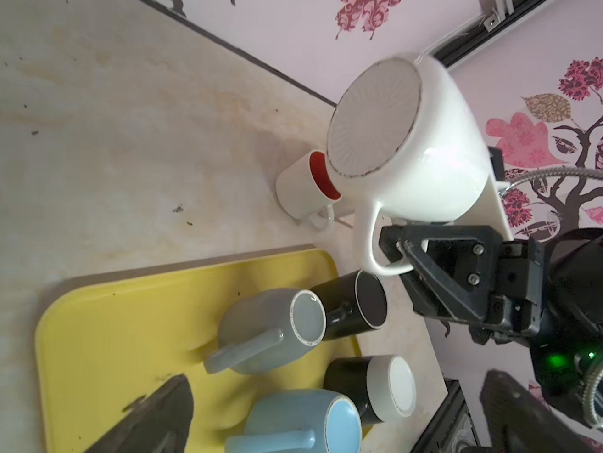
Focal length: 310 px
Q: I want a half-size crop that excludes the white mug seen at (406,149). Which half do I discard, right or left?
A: right
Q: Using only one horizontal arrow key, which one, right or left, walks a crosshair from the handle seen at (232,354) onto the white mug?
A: right
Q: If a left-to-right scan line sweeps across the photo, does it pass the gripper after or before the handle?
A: after
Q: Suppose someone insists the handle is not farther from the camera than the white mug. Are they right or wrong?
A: wrong
